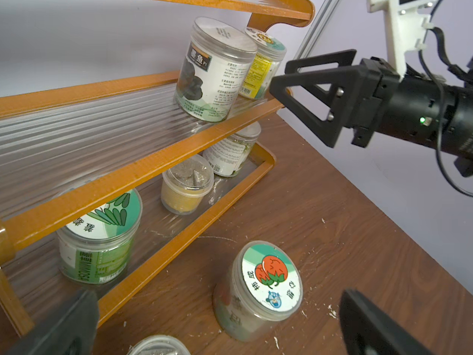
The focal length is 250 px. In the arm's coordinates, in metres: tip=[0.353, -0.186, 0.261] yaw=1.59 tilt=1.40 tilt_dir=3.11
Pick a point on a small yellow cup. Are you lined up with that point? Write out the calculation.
Small yellow cup: pixel (185, 190)
Going straight down, the gripper lands: below the picture
Offset right in the picture ≈ 0.014 m
Offset up in the picture ≈ 0.204 m
Picture right, in the arm's axes = (cos(yaw), sin(yaw)) = (cos(1.59), sin(1.59)) = (-0.019, 1.000)
Picture up, in the arm's axes = (-sin(yaw), cos(yaw)) = (-1.000, -0.019)
Move = offset right × picture right + offset up × picture up = 0.014 × (-0.019, 1.000) + 0.204 × (-1.000, -0.019) = (-0.204, 0.010) m
Target = tip + move = (0.353, -0.186) + (-0.204, 0.010) = (0.149, -0.176) m
Distance to move = √((-0.204)² + 0.010²) = 0.204 m
Lined up (within 0.02 m)? 0.204 ≥ 0.02, so no
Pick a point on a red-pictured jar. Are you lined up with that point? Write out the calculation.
Red-pictured jar: pixel (263, 289)
Going straight down, the gripper lands: below the picture
Offset right in the picture ≈ 0.111 m
Offset up in the picture ≈ 0.088 m
Picture right, in the arm's axes = (cos(yaw), sin(yaw)) = (cos(1.59), sin(1.59)) = (-0.019, 1.000)
Picture up, in the arm's axes = (-sin(yaw), cos(yaw)) = (-1.000, -0.019)
Move = offset right × picture right + offset up × picture up = 0.111 × (-0.019, 1.000) + 0.088 × (-1.000, -0.019) = (-0.090, 0.109) m
Target = tip + move = (0.353, -0.186) + (-0.090, 0.109) = (0.263, -0.077) m
Distance to move = √((-0.090)² + 0.109²) = 0.141 m
Lined up (within 0.02 m)? 0.141 ≥ 0.02, so no
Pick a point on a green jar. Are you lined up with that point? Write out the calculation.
Green jar: pixel (95, 250)
Going straight down, the gripper lands: below the picture
Offset right in the picture ≈ -0.069 m
Offset up in the picture ≈ 0.094 m
Picture right, in the arm's axes = (cos(yaw), sin(yaw)) = (cos(1.59), sin(1.59)) = (-0.019, 1.000)
Picture up, in the arm's axes = (-sin(yaw), cos(yaw)) = (-1.000, -0.019)
Move = offset right × picture right + offset up × picture up = -0.069 × (-0.019, 1.000) + 0.094 × (-1.000, -0.019) = (-0.093, -0.071) m
Target = tip + move = (0.353, -0.186) + (-0.093, -0.071) = (0.260, -0.257) m
Distance to move = √((-0.093)² + (-0.071)²) = 0.117 m
Lined up (within 0.02 m)? 0.117 ≥ 0.02, so no
